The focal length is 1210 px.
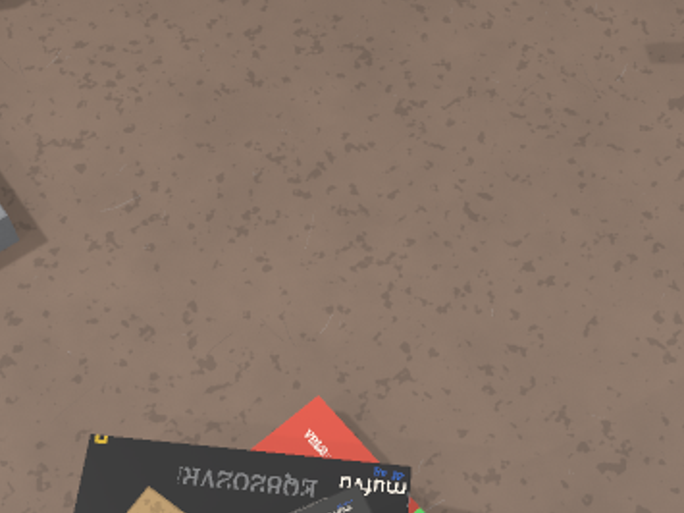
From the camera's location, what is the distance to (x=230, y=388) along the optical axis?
61.1cm

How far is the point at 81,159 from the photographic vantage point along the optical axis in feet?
2.213

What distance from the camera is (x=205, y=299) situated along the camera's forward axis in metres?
0.634

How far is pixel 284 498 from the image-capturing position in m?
0.535
